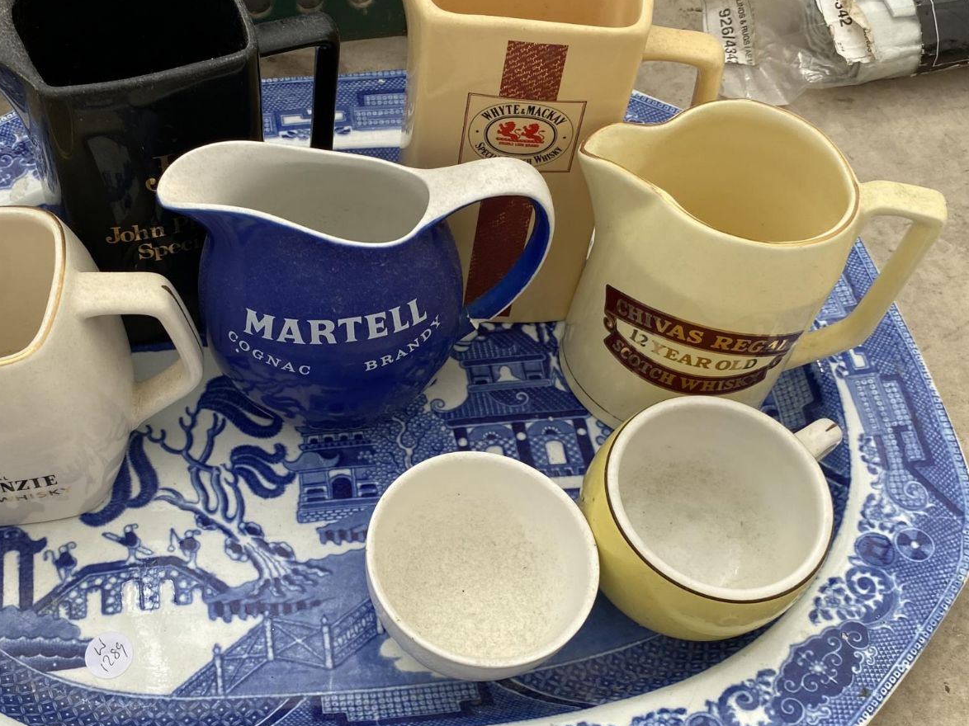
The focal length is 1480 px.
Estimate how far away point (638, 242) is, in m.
0.529
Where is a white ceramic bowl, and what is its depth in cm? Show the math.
Location: (480, 564)
Endpoints: (380, 499), (577, 629)
Span in the image = √((577 - 380)² + (629 - 499)²) = 236 px
Actual span ≈ 8.6 cm
Distance from the camera = focal length · actual span / span in the image = 1480 · 8.6 / 236 = 53.9 cm
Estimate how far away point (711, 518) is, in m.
0.565
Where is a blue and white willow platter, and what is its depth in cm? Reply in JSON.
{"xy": [293, 615], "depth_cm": 55.2}
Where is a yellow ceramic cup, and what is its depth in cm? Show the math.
Location: (708, 516)
Endpoints: (600, 572), (838, 442)
Span in the image = √((838 - 600)² + (572 - 442)²) = 271 px
Actual span ≈ 10.1 cm
Distance from the camera = focal length · actual span / span in the image = 1480 · 10.1 / 271 = 55.2 cm
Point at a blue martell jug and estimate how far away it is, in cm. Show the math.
Location: (339, 271)
Endpoints: (203, 268), (532, 275)
Span in the image = √((532 - 203)² + (275 - 268)²) = 329 px
Actual span ≈ 11.7 cm
Distance from the camera = focal length · actual span / span in the image = 1480 · 11.7 / 329 = 52.6 cm
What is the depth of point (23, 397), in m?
0.500
